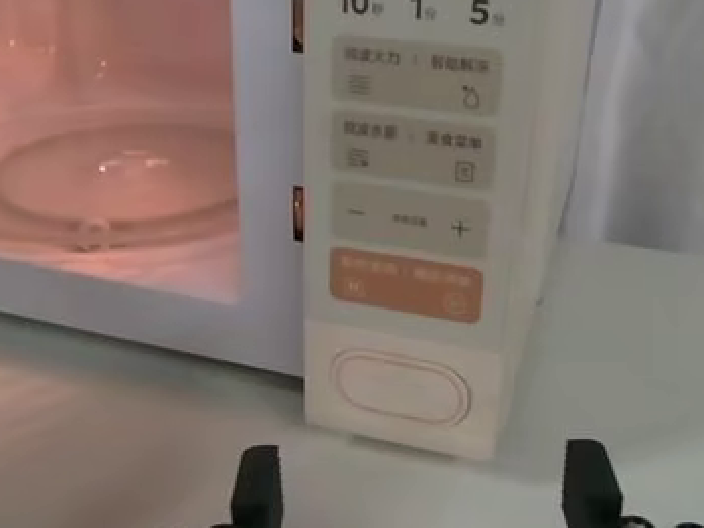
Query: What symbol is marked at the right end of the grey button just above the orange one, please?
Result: A plus sign.
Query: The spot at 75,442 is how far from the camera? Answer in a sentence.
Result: I'd estimate 35.1 cm.
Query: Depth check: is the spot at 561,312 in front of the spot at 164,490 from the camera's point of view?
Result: No
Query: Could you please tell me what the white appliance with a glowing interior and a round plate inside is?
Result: It is a microwave oven.
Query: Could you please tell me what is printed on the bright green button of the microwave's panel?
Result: The coloured button is orange, not green.
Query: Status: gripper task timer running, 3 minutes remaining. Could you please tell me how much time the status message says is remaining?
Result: The status message says 3 minutes are remaining.
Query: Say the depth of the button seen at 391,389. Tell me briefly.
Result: Somewhere near 32.1 cm.
